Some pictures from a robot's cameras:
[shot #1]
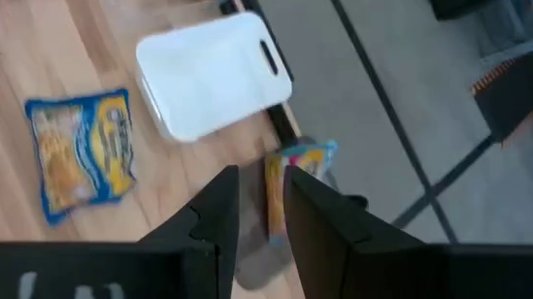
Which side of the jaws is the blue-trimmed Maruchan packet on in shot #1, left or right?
left
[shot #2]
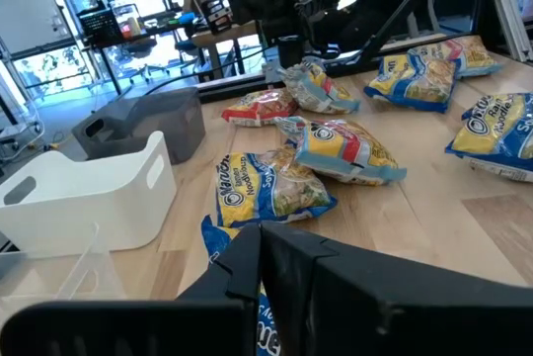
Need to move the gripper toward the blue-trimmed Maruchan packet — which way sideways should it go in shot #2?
right
